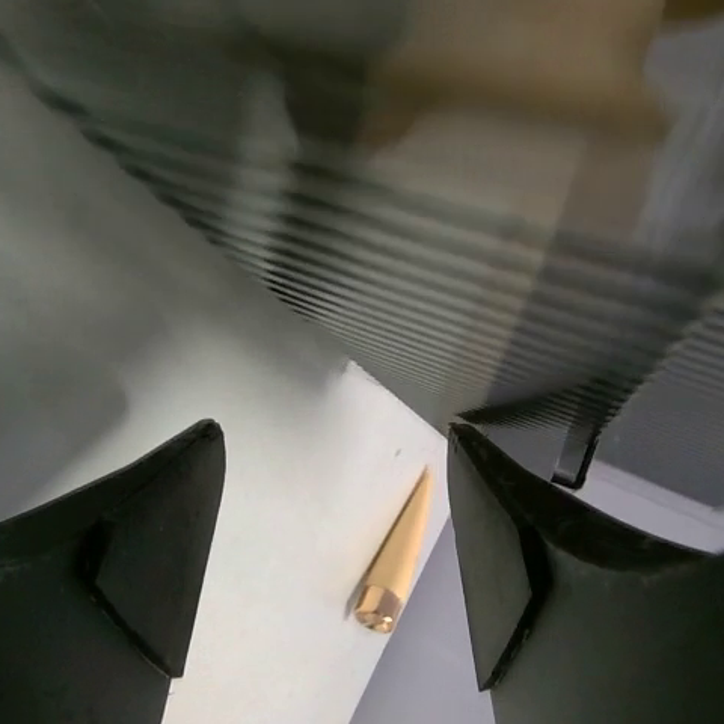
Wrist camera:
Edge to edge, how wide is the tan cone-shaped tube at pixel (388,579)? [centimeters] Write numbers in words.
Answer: three centimetres
